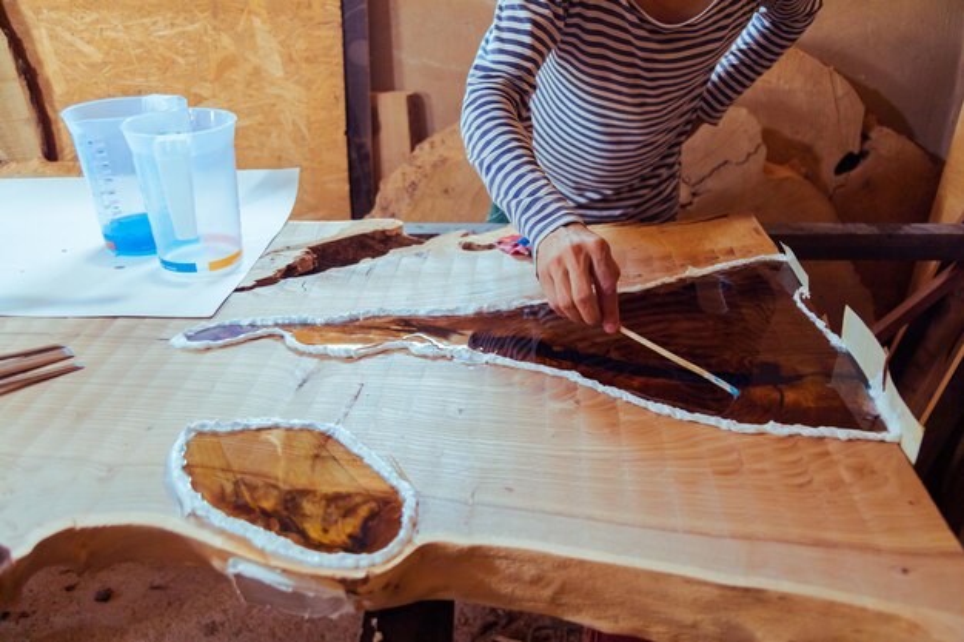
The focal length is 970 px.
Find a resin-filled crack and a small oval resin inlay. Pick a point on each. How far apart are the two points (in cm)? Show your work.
Resin-filled crack: at (669, 316), depth ≈ 103.0 cm
Small oval resin inlay: at (296, 487), depth ≈ 80.2 cm
Difference in the image plane ≈ 37.8 cm
Depth difference = 103.0 - 80.2 = 22.8 cm
Straight-line distance = √(difference in the image plane² + depth difference²) = √(37.8² + 22.8²) = 44.1 cm
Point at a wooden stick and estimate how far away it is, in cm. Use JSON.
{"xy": [681, 361], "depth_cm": 95.6}
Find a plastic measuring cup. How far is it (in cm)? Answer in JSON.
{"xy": [188, 187], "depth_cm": 108.1}
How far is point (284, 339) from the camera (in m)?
0.987
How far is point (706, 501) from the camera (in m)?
0.789
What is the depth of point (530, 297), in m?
1.060
